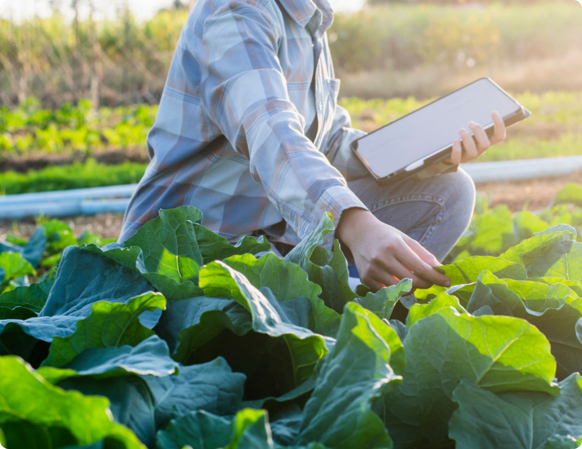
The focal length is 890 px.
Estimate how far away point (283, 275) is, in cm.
135.2
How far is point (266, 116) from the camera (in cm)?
168.9
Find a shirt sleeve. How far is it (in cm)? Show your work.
Pixel: (266, 116)
Opposite edges: (215, 13), (318, 221)
Span in pixels = √((318 - 215)² + (221 - 13)²) = 232 px
True span ≈ 45.0 cm
Depth = focal length · true span / span in pixels = 890 · 45.0 / 232 = 172.6 cm
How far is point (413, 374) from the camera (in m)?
1.262
